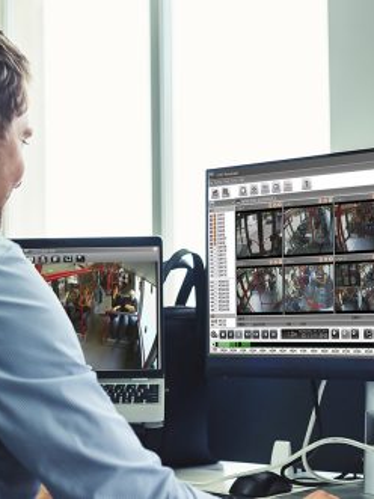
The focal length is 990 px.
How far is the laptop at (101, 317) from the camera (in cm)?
187.7
